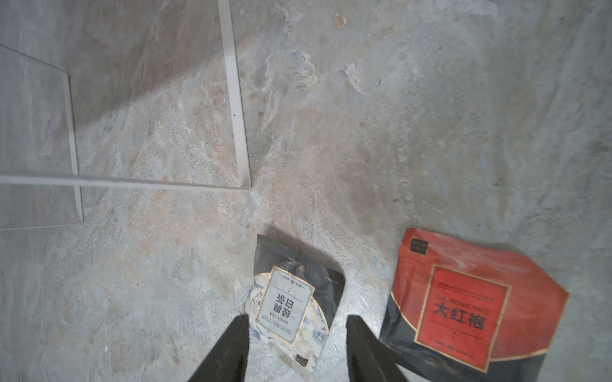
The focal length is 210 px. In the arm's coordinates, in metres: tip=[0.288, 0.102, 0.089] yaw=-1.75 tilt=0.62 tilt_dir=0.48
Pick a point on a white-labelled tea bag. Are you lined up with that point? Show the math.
White-labelled tea bag: at (291, 307)
Going straight down, the gripper lands at: (337, 275)
Error right in the picture ≈ -0.038 m
Error up in the picture ≈ -0.029 m
Picture right, in the arm's axes = (cos(yaw), sin(yaw)) = (cos(-1.75), sin(-1.75)) = (-0.178, -0.984)
Picture up, in the arm's axes = (-sin(yaw), cos(yaw)) = (0.984, -0.178)
Move = error right × picture right + error up × picture up = -0.038 × (-0.178, -0.984) + (-0.029) × (0.984, -0.178) = (-0.022, 0.043) m
Goal = tip + move = (0.288, 0.102) + (-0.022, 0.043) = (0.266, 0.145) m
Distance to move = √((-0.022)² + 0.043²) = 0.048 m
Lined up (within 0.02 m)? 0.048 ≥ 0.02, so no
